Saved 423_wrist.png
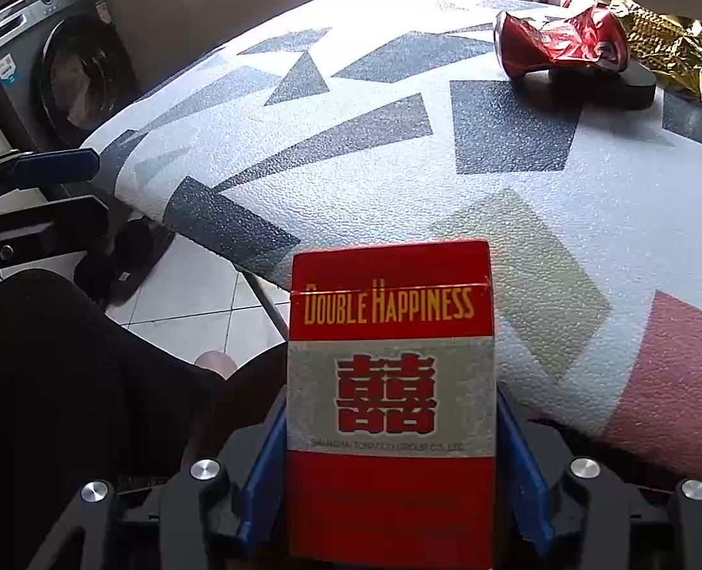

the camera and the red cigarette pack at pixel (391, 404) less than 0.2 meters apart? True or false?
true
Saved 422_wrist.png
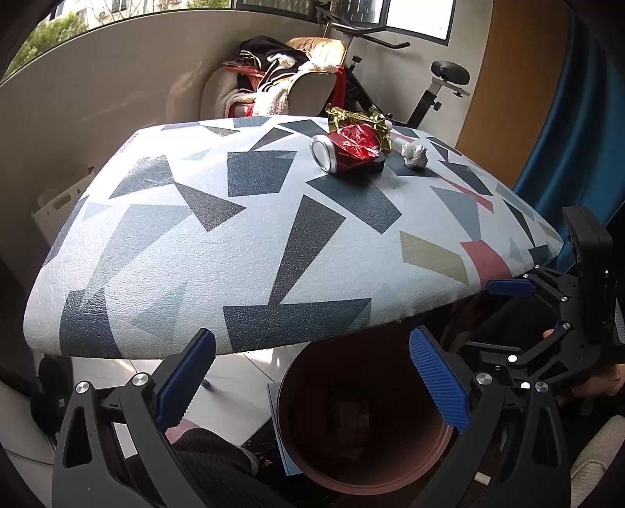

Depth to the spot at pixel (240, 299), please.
0.181 meters
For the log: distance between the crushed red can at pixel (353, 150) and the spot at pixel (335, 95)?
0.941 meters
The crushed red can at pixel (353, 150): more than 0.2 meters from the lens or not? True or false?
true
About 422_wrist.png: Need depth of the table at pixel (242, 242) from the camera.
0.223 meters
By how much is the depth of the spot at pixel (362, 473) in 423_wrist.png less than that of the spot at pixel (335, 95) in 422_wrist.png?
0.886 meters
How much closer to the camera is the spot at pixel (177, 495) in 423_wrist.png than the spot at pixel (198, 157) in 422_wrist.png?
0.276 meters
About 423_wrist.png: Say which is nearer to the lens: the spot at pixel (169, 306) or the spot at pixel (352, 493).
the spot at pixel (352, 493)
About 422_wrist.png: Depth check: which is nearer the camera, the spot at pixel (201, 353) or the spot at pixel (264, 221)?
the spot at pixel (201, 353)
